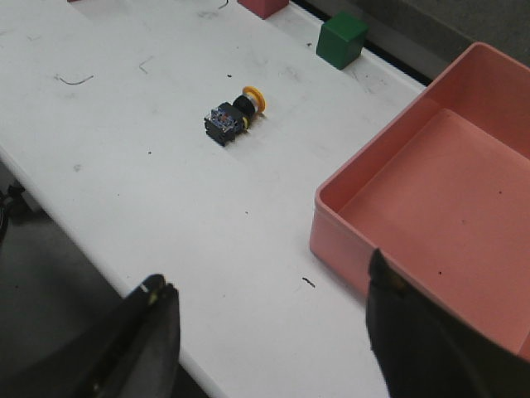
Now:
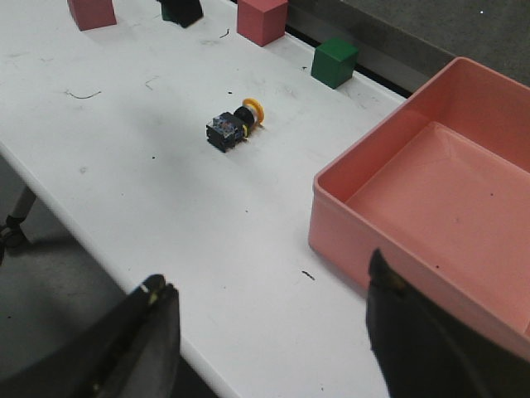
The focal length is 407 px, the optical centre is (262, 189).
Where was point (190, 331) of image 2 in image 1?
[190, 342]
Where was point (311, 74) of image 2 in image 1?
[316, 52]
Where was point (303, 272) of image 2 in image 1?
[303, 279]
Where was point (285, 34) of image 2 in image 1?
[289, 3]
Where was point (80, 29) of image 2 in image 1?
[68, 1]
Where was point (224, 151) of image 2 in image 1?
[223, 144]
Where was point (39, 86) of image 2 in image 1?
[27, 71]
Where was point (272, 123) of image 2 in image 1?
[273, 111]
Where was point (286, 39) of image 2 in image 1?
[291, 9]
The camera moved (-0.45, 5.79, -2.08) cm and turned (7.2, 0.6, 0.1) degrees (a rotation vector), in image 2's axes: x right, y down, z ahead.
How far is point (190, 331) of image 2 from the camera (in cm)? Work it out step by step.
Same point in image 1: (190, 342)
Lens distortion: small
With the camera's turn undone = (190, 342) rotated by (-7.2, -0.6, -0.1) degrees = (182, 404)
Shift in y = 404 − 331 = 73 px
Pixels from centre = 404 − 189 = 215 px
Depth = (focal length × move down − pixels from centre × move ahead) / shift = (407 × 5.79 − 215 × (-2.08)) / 73 = (2356.53 − (-447.2)) / 73 = 2803.73 / 73 = 38.4 cm
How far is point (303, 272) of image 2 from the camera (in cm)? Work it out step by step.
Same point in image 1: (303, 279)
Lens distortion: small
With the camera's turn undone = (303, 279) rotated by (-7.2, -0.6, -0.1) degrees = (300, 334)
Shift in y = 334 − 272 = 62 px
Pixels from centre = 334 − 189 = 145 px
Depth = (focal length × move down − pixels from centre × move ahead) / shift = (407 × 5.79 − 145 × (-2.08)) / 62 = (2356.53 − (-301.6)) / 62 = 2658.13 / 62 = 42.9 cm
